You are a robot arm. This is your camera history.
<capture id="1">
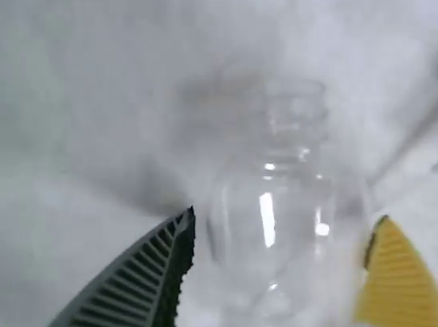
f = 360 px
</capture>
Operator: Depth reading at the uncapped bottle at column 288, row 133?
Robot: Its depth is about 11.2 cm.
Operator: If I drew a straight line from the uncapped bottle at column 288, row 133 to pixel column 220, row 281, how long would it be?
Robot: 6.5 cm or so.
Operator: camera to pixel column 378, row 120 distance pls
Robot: 10.9 cm, roughly.
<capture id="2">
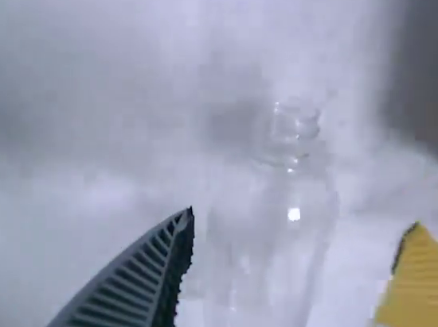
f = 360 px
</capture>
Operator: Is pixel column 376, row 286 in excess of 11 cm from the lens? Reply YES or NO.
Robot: YES.
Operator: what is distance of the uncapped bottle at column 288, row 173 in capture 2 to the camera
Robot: About 13.0 cm.
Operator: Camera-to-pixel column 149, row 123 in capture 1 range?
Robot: Depth: 11.0 cm.
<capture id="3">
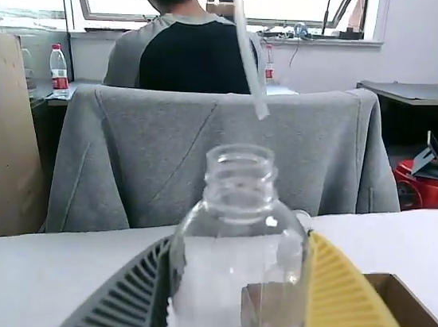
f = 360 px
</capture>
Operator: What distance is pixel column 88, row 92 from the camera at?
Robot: Close to 50.2 cm.
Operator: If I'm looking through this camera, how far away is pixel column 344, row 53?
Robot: The depth is 217.5 cm.
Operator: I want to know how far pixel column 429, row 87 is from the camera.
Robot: 193.3 cm from the camera.
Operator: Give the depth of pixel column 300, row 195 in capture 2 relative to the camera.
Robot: The depth is 13.5 cm.
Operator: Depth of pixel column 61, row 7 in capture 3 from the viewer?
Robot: Depth: 170.0 cm.
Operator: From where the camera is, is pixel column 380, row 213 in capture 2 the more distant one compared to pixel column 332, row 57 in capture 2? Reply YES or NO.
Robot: YES.
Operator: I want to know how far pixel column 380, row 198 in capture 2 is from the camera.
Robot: 14.6 cm, roughly.
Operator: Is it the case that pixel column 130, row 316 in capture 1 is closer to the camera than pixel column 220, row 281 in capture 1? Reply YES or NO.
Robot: YES.
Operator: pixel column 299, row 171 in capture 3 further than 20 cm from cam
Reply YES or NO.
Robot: YES.
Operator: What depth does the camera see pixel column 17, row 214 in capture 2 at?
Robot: Roughly 14.6 cm from the viewpoint.
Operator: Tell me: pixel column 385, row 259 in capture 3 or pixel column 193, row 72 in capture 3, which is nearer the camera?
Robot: The nearer one is pixel column 385, row 259 in capture 3.
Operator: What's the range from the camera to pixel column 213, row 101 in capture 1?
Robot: 10.7 cm, roughly.
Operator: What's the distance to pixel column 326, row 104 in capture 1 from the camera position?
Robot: It's about 10.7 cm away.
